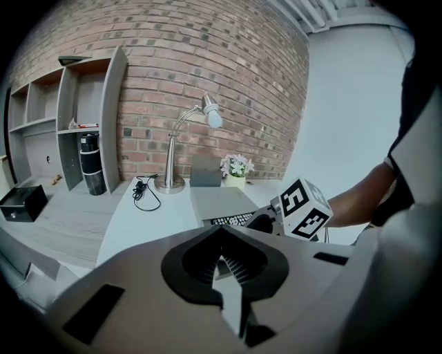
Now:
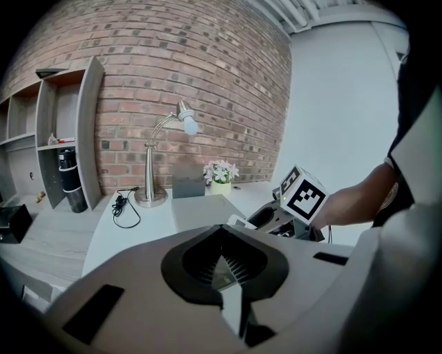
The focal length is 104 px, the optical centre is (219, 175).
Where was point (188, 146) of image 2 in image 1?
[207, 139]
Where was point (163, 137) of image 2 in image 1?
[184, 129]
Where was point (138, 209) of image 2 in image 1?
[158, 194]
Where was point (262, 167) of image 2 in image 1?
[275, 165]
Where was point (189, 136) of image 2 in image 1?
[209, 129]
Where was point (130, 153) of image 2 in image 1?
[151, 142]
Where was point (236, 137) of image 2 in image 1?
[253, 134]
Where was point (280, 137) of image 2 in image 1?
[294, 136]
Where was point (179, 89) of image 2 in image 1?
[201, 83]
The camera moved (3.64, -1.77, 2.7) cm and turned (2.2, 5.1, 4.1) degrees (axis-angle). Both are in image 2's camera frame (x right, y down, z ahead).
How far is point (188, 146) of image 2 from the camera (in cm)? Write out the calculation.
Match in image 1: (207, 139)
Lens distortion: small
Corrected for the turn = (207, 139) rotated by (-2.2, -5.1, -4.1) degrees = (195, 144)
Disparity in x = 195 - 188 = 7 px, too small to triangulate
Depth by eye: about 53.9 cm
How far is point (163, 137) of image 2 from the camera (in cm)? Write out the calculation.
Match in image 1: (184, 129)
Lens distortion: too large to triangulate
Depth by eye: about 46.0 cm
